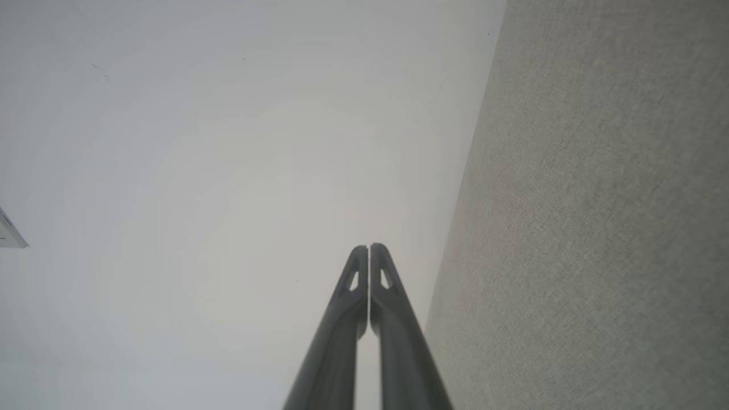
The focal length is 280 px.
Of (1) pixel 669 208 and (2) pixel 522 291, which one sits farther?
(2) pixel 522 291

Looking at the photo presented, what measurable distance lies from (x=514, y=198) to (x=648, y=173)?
12.3cm

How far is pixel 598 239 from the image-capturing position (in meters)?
0.16

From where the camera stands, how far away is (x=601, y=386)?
155mm

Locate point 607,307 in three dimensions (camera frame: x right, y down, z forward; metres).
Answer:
(0.137, 0.058, 0.152)

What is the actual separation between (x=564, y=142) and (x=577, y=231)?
6.2cm

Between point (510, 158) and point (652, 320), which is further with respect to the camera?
point (510, 158)

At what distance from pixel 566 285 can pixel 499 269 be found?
0.305 feet

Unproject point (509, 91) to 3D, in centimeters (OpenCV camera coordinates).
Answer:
(14.3, -11.1, 27.2)

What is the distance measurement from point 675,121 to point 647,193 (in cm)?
3.4

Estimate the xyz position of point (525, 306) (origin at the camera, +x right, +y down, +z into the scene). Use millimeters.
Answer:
(134, 85, 230)

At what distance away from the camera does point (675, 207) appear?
11.7 cm

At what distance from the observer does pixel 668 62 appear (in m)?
0.12

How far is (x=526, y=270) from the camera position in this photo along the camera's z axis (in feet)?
0.76

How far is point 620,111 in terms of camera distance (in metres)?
0.14

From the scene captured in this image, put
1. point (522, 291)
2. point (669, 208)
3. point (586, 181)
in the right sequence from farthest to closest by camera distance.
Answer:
point (522, 291) > point (586, 181) > point (669, 208)

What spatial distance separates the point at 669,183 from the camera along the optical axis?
12.0 centimetres

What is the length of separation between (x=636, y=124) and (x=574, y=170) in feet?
0.15

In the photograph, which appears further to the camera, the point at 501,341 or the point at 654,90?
the point at 501,341

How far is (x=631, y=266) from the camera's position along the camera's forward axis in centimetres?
13.9

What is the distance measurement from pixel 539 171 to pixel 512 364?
0.570 ft

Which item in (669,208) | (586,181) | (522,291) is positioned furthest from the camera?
(522,291)

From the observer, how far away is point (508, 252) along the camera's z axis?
0.852ft
